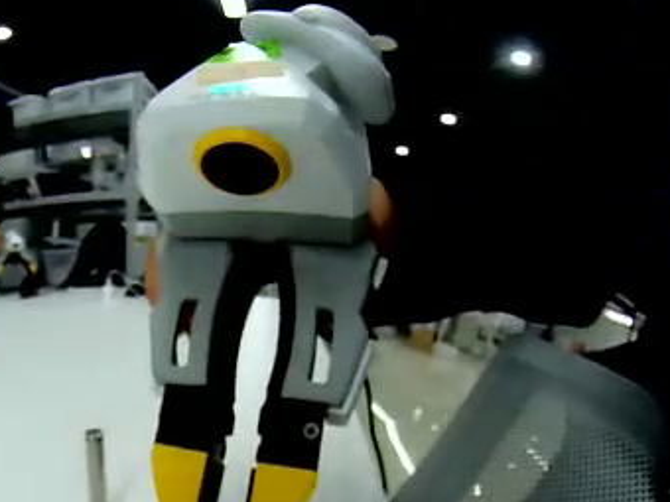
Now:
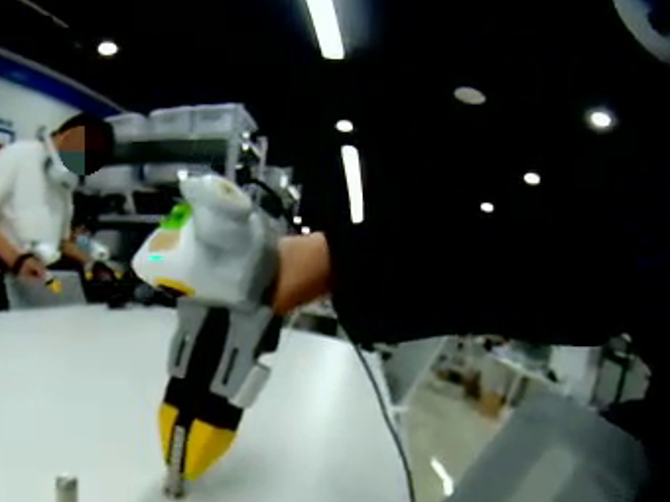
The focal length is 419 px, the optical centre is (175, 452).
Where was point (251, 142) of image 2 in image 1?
hidden
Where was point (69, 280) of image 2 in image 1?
out of view
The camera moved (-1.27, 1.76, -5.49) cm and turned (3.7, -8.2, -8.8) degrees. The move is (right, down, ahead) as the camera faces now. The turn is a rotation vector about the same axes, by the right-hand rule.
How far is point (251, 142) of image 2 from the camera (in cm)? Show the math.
Same point in image 1: hidden, so can't triangulate
Estimated depth ≈ 207.3 cm
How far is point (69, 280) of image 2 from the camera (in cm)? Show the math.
Same point in image 1: out of view, so can't triangulate
Estimated depth ≈ 145.2 cm
